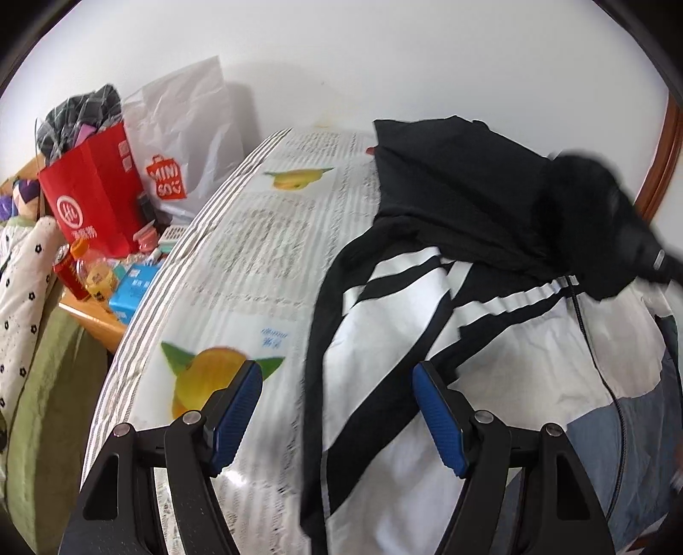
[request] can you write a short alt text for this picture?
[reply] a robot gripper reaching over a jacket laid out on a bed-like surface, with bags and drinks off to the side.
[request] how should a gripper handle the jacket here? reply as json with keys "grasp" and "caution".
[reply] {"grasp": "pinch a fold or edge of the fabric gently", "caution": "lift slowly and avoid catching the zipper or the sheet underneath"}
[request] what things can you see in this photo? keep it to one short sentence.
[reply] a dark and white jacket on a printed sheet, shopping bags, drinks, a small blue box and black gripper fingers with blue pads.
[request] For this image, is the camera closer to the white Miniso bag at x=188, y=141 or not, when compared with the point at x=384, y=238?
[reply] No.
